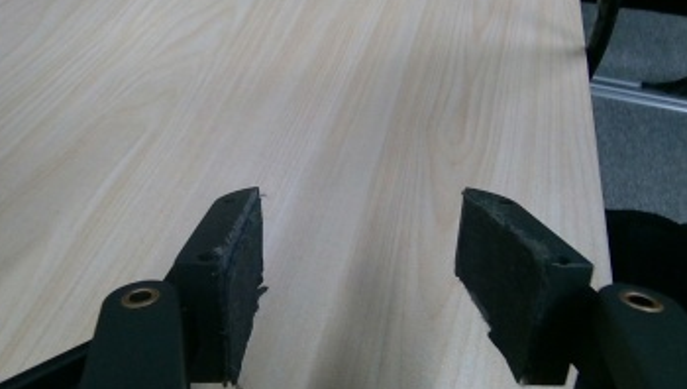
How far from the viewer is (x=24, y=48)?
0.267 m

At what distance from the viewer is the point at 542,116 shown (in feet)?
0.779

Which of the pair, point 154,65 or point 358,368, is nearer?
point 358,368

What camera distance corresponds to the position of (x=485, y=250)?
0.092 meters

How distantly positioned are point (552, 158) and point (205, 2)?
0.253 m

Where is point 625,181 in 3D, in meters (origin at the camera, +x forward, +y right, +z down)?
(1.090, 0.702, -0.032)

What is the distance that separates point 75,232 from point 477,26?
0.883 feet

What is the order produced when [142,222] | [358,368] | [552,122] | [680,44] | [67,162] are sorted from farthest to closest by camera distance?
[680,44] > [552,122] > [67,162] > [142,222] > [358,368]

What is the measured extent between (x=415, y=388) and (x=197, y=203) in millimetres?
122

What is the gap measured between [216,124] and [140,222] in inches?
2.67

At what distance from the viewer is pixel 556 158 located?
219 mm

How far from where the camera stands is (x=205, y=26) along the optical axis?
11.21 inches

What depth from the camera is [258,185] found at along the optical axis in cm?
20.3

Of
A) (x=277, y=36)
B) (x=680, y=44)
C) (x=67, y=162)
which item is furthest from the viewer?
(x=680, y=44)

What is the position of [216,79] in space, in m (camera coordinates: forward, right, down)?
(0.251, -0.076, -0.068)

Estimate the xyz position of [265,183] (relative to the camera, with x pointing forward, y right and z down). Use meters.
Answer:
(0.204, -0.038, -0.005)

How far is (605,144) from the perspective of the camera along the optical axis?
1.170m

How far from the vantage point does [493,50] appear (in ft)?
0.900

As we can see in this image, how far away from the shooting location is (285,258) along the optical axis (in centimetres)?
18.0

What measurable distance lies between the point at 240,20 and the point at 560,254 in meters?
0.273

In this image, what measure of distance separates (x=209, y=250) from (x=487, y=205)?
0.194ft

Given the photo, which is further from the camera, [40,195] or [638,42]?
[638,42]

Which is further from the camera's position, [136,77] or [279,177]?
[136,77]
